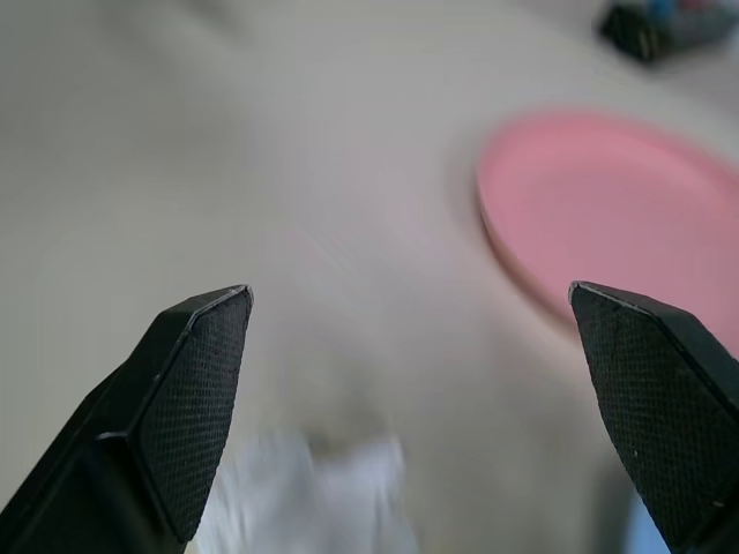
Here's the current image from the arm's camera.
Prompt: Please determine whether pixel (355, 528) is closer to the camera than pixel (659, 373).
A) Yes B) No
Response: B

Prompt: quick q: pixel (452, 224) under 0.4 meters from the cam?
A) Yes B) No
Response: A

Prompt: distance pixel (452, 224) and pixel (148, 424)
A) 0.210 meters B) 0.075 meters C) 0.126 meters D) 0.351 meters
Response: A

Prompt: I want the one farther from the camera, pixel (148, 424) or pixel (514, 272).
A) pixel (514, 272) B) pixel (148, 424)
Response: A

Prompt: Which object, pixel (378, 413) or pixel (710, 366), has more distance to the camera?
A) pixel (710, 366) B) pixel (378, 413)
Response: B

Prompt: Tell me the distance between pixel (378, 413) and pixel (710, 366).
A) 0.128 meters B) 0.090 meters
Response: A

